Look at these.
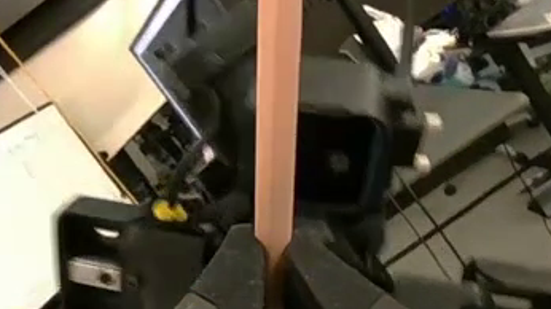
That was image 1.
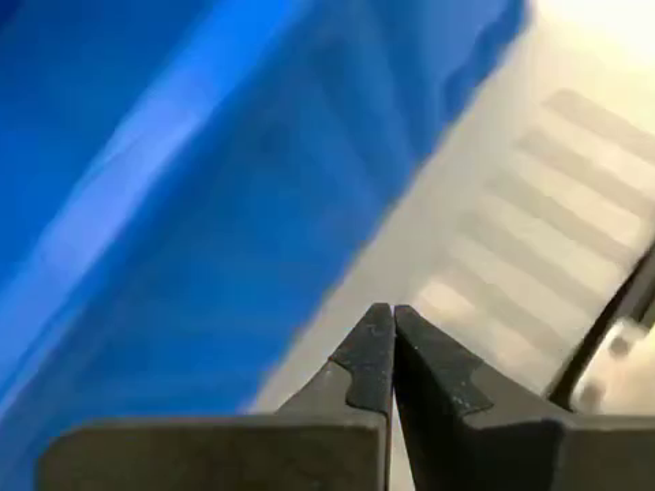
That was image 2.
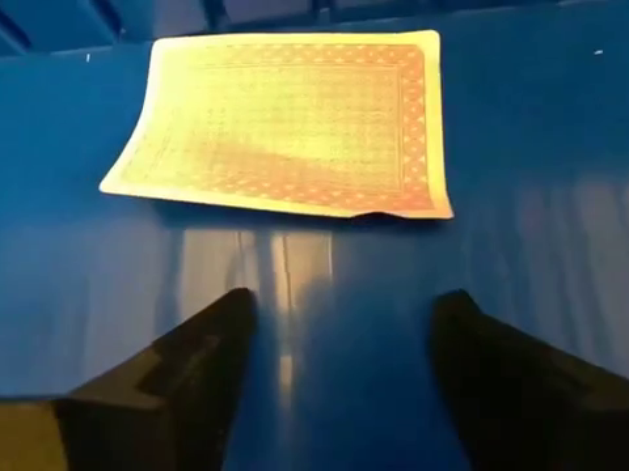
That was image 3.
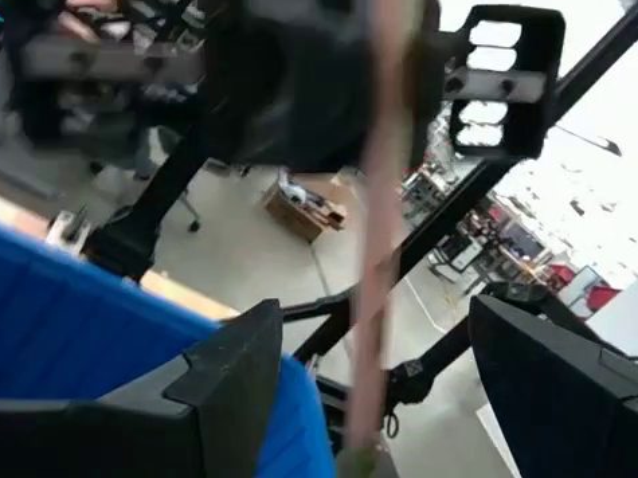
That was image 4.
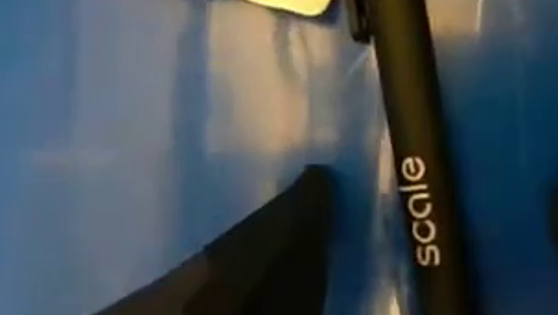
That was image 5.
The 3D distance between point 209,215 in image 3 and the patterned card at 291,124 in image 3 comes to 3.5 cm.
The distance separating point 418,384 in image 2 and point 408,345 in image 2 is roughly 0.8 cm.
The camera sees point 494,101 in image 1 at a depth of 92.0 cm.
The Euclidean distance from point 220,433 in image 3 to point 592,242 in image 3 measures 10.1 cm.
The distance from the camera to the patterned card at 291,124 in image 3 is 12.1 cm.
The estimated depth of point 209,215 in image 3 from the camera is 11.9 cm.
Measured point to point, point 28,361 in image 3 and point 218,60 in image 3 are 10.3 cm apart.
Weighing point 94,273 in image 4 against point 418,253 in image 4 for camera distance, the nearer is point 94,273 in image 4.
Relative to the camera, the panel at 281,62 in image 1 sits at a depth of 8.6 cm.
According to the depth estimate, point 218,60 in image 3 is 12.9 cm from the camera.
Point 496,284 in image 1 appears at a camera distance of 18.6 cm.
